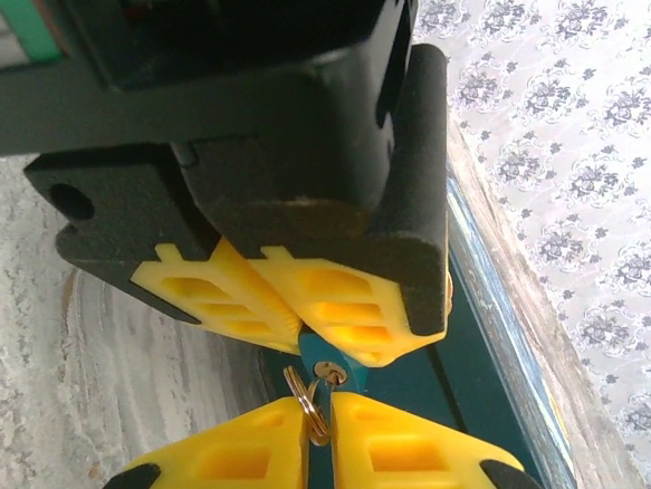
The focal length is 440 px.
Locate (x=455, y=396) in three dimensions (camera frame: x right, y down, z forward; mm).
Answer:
(37, 44, 125)

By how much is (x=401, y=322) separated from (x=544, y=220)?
559 mm

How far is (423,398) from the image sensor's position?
0.427ft

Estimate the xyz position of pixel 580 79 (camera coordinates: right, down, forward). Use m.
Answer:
(0.299, -0.194, 0.517)

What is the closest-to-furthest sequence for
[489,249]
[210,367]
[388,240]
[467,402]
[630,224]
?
[388,240], [467,402], [210,367], [489,249], [630,224]

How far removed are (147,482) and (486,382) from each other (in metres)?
0.093

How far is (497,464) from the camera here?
0.062 m

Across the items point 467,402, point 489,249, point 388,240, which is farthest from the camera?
point 489,249

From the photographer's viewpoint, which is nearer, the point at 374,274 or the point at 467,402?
the point at 374,274

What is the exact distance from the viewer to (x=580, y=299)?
555 millimetres

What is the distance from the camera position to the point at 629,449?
551 mm

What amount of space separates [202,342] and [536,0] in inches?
22.54

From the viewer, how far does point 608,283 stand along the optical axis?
21.05 inches

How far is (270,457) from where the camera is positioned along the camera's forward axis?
66 mm

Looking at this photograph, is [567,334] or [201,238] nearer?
[201,238]

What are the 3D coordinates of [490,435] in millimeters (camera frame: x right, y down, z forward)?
(46, 53, 120)

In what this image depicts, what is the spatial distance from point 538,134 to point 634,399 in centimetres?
34.8

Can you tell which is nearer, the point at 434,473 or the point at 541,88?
the point at 434,473

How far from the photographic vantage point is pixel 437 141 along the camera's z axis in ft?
0.208

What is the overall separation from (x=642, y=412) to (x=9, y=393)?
25.80 inches

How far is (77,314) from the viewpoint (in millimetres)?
145

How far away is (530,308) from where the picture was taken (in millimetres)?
480

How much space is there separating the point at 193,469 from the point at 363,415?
0.031 metres
